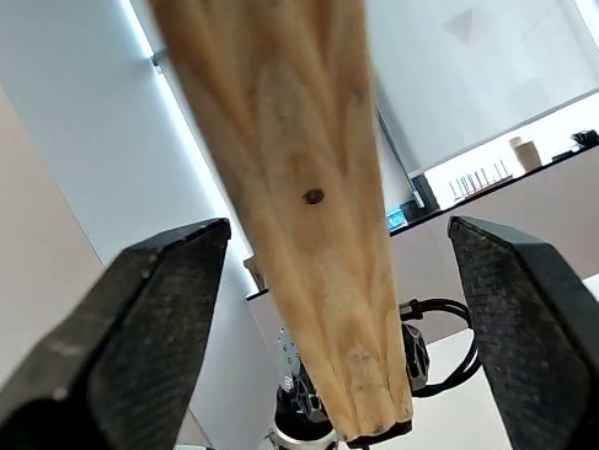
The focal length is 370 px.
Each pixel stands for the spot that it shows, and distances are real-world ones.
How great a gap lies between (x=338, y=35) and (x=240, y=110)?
23mm

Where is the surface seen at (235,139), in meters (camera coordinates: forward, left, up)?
(0.076, 0.013, 0.017)

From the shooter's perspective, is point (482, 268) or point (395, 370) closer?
point (482, 268)

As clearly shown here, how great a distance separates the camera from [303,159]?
0.078 meters

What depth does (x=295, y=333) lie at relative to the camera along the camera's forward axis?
0.108m

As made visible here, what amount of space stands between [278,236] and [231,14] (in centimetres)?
4.5

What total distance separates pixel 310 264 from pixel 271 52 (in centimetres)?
4.9

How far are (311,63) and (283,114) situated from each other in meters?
0.011

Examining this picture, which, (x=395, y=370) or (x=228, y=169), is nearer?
(x=228, y=169)

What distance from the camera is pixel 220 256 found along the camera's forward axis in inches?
3.76

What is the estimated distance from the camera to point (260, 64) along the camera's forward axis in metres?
0.070

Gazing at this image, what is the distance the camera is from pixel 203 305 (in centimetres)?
8.8

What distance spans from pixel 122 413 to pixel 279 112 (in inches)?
2.30

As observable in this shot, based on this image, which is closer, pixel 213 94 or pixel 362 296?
pixel 213 94

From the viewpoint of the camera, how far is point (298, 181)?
80mm

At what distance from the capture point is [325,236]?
3.49 inches

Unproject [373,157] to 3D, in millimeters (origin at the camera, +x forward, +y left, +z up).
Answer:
(82, -17, 15)

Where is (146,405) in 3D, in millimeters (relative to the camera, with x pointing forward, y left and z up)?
(69, 26, -31)

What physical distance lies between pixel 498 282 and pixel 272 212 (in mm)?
50

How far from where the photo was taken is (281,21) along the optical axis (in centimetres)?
6.7

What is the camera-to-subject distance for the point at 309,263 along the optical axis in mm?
92
